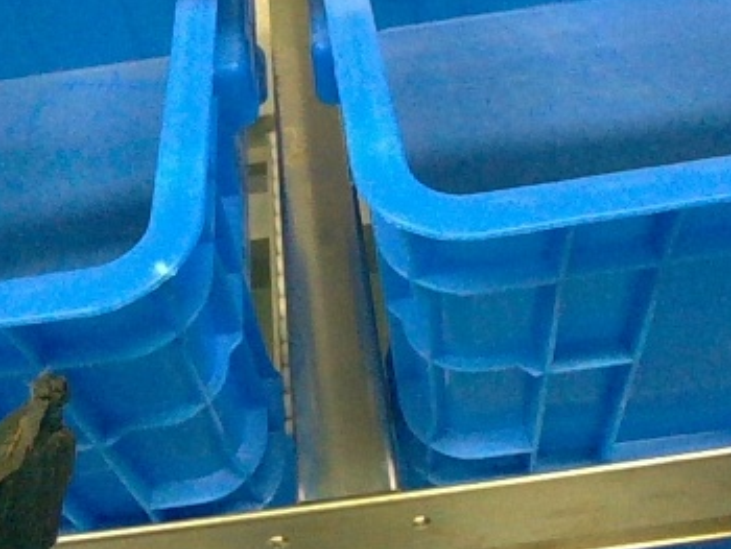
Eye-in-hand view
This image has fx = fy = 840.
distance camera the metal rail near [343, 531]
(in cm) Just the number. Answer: 33.0
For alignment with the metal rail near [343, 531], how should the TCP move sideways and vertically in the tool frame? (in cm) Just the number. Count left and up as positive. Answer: [+0.7, -19.5]
